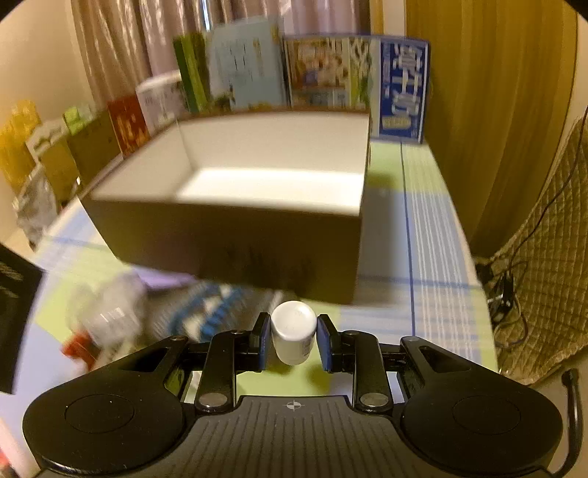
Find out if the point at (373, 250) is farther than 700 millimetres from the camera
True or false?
false
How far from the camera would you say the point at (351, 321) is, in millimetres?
262 millimetres
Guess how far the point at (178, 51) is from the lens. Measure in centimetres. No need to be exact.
40 centimetres
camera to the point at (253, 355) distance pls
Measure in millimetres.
93 millimetres
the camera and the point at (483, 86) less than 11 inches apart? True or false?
false
